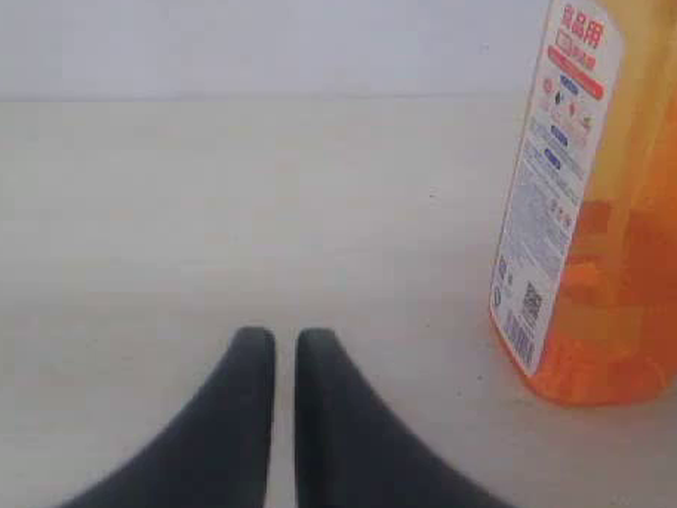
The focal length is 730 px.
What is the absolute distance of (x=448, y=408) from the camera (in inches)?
14.59

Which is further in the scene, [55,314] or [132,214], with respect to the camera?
[132,214]

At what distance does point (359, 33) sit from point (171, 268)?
30.8 cm

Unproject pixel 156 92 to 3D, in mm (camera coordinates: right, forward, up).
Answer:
(-167, 653, 148)

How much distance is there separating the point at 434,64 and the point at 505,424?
0.398 metres

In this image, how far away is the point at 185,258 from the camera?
18.10 inches

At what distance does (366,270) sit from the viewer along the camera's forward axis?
1.508 feet

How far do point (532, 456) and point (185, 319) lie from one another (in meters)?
0.194

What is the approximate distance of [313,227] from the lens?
1.631ft

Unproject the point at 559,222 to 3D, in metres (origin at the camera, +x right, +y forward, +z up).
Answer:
(0.097, 0.329, 0.014)

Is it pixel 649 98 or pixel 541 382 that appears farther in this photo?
pixel 541 382

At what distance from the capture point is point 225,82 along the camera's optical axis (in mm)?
655

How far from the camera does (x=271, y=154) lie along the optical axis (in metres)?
0.581

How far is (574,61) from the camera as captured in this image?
0.308 meters

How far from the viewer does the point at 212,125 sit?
0.623 meters

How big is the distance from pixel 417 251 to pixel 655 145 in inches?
8.11

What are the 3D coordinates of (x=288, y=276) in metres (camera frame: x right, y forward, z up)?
(-0.031, 0.451, -0.014)

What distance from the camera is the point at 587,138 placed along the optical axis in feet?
0.991

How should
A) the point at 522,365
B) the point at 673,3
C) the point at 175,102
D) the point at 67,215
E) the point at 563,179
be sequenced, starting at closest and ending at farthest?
the point at 673,3 → the point at 563,179 → the point at 522,365 → the point at 67,215 → the point at 175,102

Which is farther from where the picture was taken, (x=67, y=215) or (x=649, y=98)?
(x=67, y=215)

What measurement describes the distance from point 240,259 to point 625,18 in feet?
0.879

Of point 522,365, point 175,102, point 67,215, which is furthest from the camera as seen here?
point 175,102

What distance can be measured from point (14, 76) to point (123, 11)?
0.388 ft
